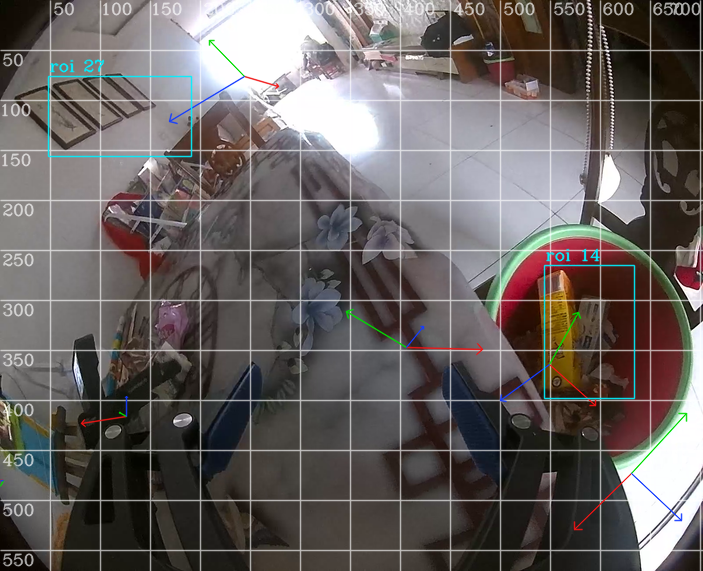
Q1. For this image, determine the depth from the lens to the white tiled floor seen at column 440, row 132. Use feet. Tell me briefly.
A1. Somewhere near 4.8 ft.

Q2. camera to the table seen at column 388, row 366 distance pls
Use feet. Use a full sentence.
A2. The camera is 0.6 ft from the table seen at column 388, row 366.

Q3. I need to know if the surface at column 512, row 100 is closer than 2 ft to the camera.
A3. nope

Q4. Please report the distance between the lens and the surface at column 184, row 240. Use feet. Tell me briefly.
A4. About 2.0 ft from the camera.

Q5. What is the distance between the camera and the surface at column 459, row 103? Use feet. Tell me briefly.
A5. About 5.0 ft.

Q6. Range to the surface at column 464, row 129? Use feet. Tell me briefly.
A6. About 4.5 ft from the camera.

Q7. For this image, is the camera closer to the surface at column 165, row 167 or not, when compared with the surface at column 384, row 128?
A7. yep

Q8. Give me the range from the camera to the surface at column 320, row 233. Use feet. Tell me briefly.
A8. Close to 1.0 ft.

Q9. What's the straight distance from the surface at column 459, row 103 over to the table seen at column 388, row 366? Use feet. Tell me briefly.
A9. Around 7.1 ft, point to point.

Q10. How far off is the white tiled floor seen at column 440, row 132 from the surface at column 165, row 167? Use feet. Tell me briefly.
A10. They're about 6.3 ft apart.

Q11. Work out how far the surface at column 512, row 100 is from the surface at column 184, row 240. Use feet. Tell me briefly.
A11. Straight line: 6.9 ft.

